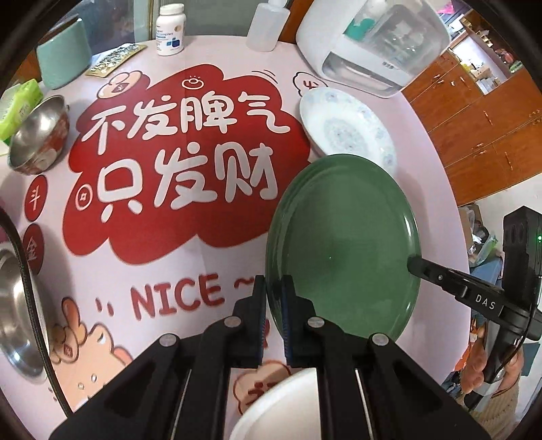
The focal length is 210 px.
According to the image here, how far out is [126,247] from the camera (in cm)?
16.9

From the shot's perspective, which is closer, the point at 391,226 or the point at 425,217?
the point at 391,226

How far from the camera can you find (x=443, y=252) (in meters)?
0.327

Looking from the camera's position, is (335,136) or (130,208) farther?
(335,136)

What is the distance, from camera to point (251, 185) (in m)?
0.225

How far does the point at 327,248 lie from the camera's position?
14.2cm

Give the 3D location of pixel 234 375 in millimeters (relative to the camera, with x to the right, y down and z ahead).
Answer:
(-35, 149, 172)

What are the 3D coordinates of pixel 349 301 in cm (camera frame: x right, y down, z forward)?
(6.2, 5.6, 14.8)

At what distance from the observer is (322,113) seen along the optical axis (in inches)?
10.95

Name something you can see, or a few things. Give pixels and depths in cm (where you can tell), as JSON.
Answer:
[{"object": "pink printed tablecloth", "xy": [176, 257], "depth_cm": 18.4}, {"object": "steel bowl", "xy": [37, 135]}]

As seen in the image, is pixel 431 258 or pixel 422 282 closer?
pixel 422 282

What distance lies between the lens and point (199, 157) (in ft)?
0.700

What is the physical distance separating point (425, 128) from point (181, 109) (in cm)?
201.1

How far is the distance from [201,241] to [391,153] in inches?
12.39

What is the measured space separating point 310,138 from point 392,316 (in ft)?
0.747

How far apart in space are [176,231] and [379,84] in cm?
48.0

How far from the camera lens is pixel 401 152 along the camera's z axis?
0.344 metres

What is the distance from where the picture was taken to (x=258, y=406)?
0.500 ft
